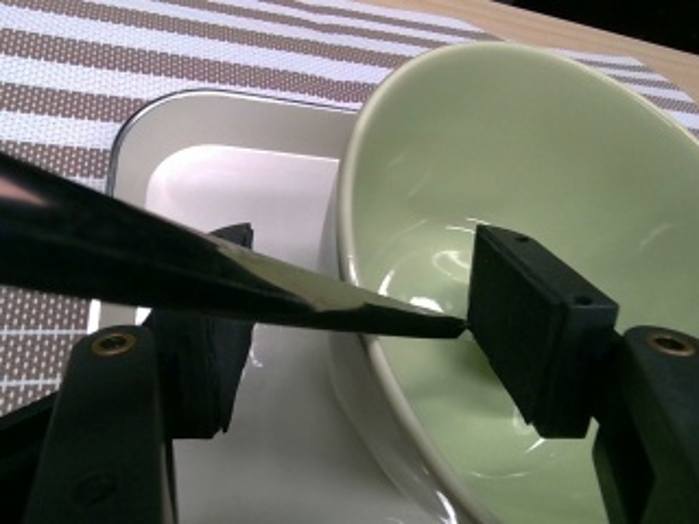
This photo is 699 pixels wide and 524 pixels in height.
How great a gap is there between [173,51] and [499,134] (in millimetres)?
121

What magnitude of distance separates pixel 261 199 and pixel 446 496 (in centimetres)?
10.9

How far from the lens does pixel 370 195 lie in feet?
0.404

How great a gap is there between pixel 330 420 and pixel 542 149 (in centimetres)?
9.7

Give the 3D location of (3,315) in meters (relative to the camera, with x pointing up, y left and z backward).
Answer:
(-0.013, 0.087, -0.115)

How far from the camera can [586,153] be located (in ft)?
0.452

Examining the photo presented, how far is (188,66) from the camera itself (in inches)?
6.73

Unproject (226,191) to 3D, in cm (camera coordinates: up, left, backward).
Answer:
(2.3, 3.9, -15.0)

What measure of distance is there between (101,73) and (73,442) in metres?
0.145

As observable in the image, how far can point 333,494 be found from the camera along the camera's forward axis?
0.394 ft

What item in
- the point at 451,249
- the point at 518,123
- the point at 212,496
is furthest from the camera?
the point at 451,249

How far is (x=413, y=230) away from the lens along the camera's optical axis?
148 millimetres

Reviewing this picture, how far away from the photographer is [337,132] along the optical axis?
164 millimetres

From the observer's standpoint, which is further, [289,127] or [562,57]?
[289,127]

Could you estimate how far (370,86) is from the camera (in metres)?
0.198

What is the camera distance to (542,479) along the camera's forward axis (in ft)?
0.431

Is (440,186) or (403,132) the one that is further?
(440,186)

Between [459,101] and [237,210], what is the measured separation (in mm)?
73

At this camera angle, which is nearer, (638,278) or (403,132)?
(403,132)

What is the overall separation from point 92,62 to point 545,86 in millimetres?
144

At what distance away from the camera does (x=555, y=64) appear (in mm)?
125

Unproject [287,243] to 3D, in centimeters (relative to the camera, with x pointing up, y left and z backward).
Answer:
(0.6, 2.0, -14.9)

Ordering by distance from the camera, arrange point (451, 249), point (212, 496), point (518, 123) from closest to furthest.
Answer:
point (212, 496) < point (518, 123) < point (451, 249)
